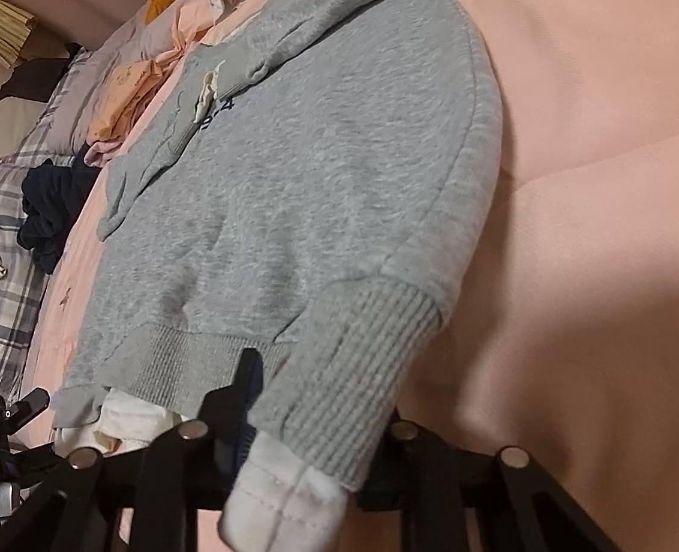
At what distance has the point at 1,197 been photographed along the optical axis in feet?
2.166

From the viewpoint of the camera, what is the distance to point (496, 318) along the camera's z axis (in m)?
0.098

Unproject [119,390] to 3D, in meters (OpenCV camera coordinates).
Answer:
(-0.122, 0.066, 0.174)

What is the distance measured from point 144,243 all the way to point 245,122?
0.127m

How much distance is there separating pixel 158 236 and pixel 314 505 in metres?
0.244

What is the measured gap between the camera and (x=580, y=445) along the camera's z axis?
0.072 meters

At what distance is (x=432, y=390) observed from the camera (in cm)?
10.3

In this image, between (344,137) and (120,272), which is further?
(120,272)

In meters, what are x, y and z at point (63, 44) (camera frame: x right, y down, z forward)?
(-1.220, -1.063, 1.062)

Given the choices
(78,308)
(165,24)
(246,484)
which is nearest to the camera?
(246,484)

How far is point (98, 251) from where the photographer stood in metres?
0.421

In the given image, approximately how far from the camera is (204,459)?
0.242ft

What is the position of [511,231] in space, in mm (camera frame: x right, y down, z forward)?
(53, -13, 104)

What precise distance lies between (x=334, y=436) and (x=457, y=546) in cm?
3.4

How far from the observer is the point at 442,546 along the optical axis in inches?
1.94

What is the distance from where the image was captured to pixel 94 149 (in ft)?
1.885

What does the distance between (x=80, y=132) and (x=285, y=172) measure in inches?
37.08

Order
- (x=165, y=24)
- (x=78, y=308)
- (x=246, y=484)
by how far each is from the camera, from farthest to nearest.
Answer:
(x=165, y=24) → (x=78, y=308) → (x=246, y=484)

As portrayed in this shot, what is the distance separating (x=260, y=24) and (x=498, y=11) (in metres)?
0.243

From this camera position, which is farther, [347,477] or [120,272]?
[120,272]

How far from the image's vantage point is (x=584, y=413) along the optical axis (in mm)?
74

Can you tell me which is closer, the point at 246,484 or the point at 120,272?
the point at 246,484
